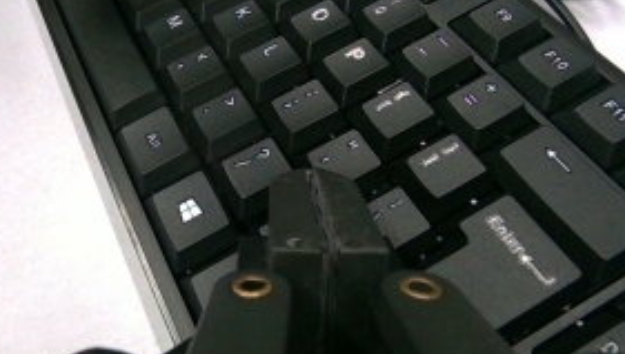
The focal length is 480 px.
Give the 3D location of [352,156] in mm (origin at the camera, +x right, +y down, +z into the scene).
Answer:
(9, -5, 119)

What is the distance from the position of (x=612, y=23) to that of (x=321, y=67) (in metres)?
0.10

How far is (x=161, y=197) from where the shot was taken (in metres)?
0.12

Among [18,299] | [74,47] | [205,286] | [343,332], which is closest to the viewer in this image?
[343,332]

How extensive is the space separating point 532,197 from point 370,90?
0.05 m

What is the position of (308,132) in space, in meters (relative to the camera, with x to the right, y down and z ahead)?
(-0.002, -0.011, 0.125)

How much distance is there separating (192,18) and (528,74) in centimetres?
9.6

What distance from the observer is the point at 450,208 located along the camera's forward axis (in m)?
0.11

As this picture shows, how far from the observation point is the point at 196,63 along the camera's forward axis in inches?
5.38

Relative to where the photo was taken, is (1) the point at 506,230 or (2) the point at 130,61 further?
(2) the point at 130,61

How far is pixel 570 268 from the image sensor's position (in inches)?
4.10

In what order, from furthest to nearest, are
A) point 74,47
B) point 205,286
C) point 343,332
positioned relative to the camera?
point 74,47
point 205,286
point 343,332

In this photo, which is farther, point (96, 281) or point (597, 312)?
point (96, 281)

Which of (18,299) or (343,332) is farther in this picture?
(18,299)

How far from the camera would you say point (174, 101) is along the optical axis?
0.448 feet

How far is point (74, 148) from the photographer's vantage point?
0.15m

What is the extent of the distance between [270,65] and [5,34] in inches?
4.49

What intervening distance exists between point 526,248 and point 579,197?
0.02m

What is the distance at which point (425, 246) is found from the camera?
0.361 feet

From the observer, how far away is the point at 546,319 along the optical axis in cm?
10.3

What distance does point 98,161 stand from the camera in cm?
14.3

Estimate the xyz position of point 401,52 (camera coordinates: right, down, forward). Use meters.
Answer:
(0.023, -0.034, 0.133)

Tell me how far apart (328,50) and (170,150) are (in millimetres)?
53
